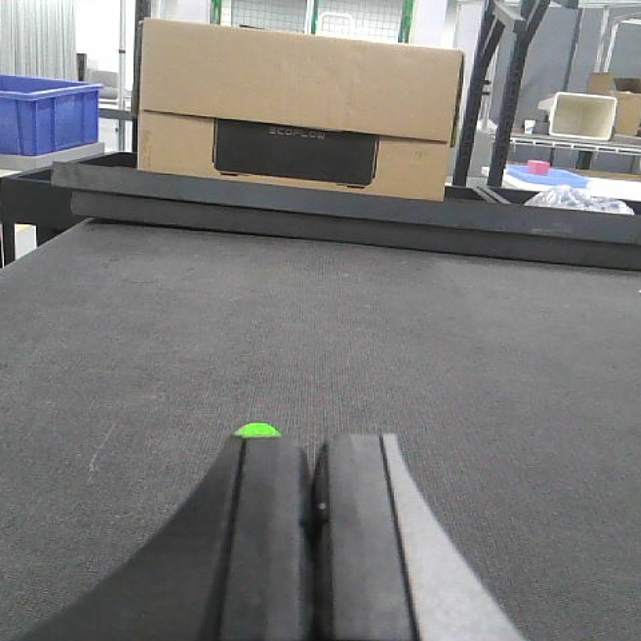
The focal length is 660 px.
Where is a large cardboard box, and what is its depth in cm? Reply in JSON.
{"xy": [303, 106], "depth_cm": 94.4}
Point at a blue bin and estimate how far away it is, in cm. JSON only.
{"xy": [3, 115], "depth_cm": 146.8}
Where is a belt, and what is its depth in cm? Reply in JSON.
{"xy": [422, 347], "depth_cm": 62.3}
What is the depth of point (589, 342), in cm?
67.5
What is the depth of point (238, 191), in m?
0.945
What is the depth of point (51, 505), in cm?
36.3
